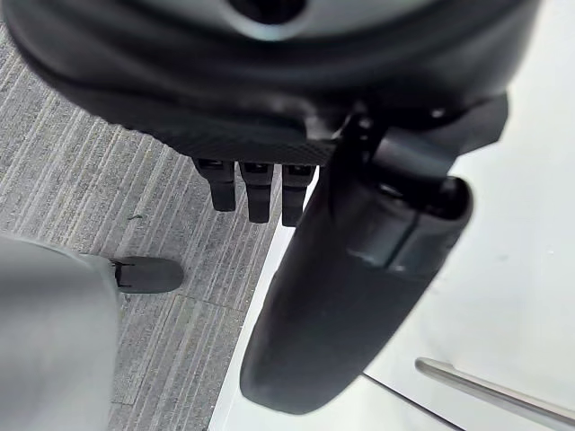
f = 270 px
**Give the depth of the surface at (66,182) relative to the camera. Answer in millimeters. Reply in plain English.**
From the viewpoint of this photo, the surface at (66,182) is 510 mm away.

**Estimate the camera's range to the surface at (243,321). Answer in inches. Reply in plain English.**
The surface at (243,321) appears at a camera distance of 24.5 in.

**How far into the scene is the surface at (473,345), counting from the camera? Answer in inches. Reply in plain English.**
The camera is separated from the surface at (473,345) by 5.9 in.

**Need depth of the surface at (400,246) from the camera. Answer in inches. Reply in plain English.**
Measured from the camera, the surface at (400,246) is 1.9 in away.

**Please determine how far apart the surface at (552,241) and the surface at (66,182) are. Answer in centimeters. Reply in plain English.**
The real-world distance between the surface at (552,241) and the surface at (66,182) is approximately 68.3 cm.

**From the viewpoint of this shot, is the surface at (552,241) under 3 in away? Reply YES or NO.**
NO

